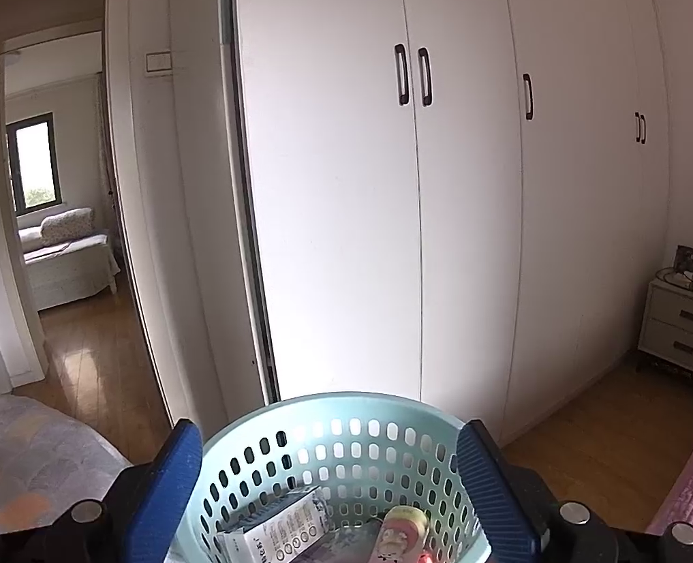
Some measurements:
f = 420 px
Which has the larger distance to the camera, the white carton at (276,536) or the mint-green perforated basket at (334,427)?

the mint-green perforated basket

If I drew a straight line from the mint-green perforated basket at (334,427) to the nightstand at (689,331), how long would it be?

177.5 centimetres

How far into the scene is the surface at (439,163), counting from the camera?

84.6 centimetres

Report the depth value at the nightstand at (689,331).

136.8 centimetres

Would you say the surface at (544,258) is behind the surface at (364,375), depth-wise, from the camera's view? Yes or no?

yes

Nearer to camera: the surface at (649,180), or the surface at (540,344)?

the surface at (540,344)

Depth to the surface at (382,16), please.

69.6 centimetres

